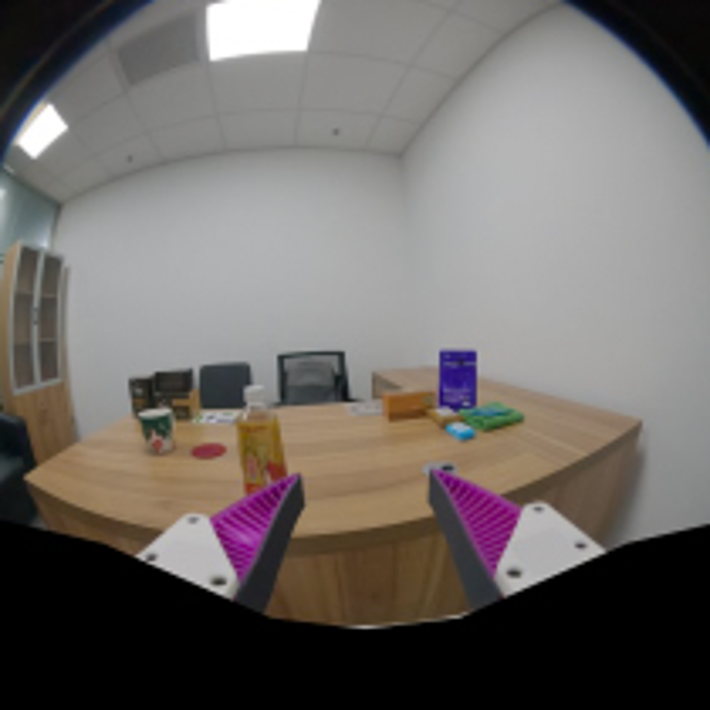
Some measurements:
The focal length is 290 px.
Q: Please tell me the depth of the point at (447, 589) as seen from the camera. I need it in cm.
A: Roughly 40.2 cm from the viewpoint.
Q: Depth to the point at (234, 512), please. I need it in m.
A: Maybe 0.099 m.
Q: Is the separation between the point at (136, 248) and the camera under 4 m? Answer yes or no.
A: Yes
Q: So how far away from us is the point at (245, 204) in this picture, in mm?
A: 2044 mm from the camera.
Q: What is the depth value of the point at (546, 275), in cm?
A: Its depth is about 98.2 cm.
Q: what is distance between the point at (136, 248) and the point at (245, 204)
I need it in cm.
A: I'd say 101.9 cm.
